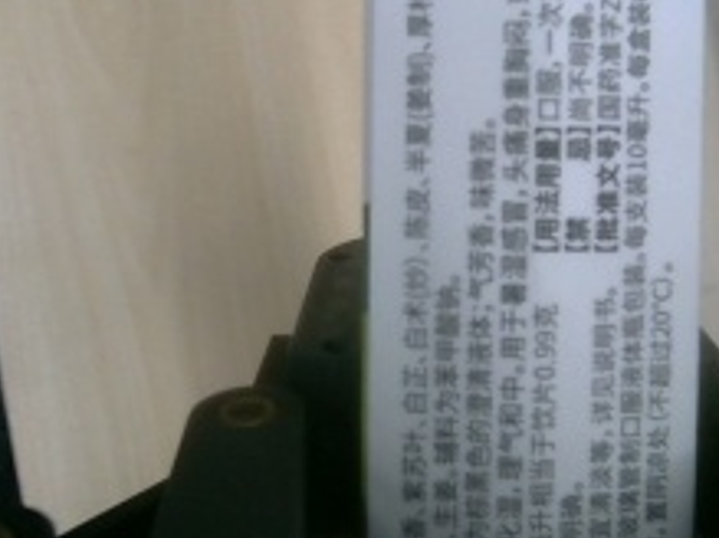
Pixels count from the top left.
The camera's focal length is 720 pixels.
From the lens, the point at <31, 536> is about 6.4 centimetres away.
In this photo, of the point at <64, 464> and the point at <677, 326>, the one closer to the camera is the point at <677, 326>.
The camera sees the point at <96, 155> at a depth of 27.9 centimetres.
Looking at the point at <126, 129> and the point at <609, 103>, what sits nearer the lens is the point at <609, 103>.
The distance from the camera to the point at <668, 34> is 6.3 centimetres.
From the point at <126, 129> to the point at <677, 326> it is 25.1 centimetres.
